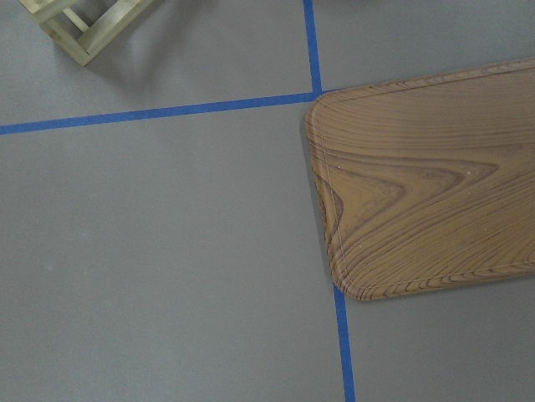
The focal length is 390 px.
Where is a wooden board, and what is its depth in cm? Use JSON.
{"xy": [424, 161], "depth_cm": 39.6}
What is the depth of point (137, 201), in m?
0.420
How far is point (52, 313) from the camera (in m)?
0.414
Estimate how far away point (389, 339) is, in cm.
39.3
